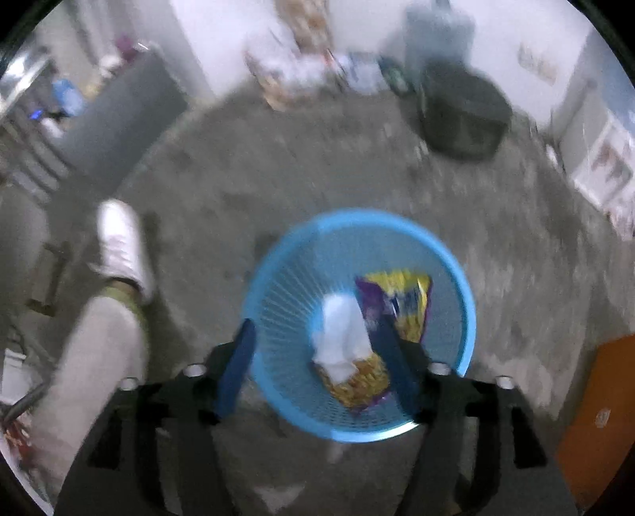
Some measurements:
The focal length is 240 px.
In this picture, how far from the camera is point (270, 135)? 69.2 centimetres
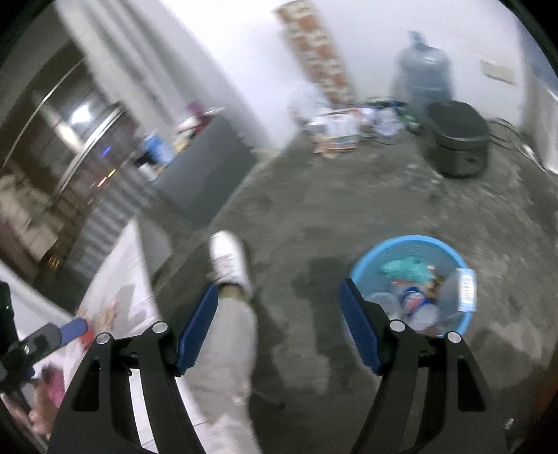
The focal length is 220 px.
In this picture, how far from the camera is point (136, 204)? 209.6 centimetres
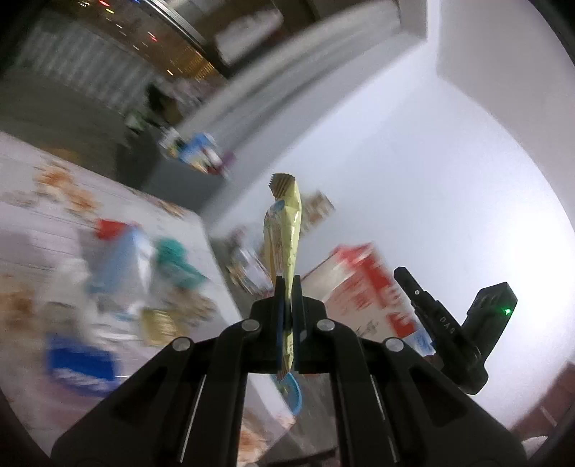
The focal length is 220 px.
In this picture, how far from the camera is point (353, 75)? 128.3 centimetres
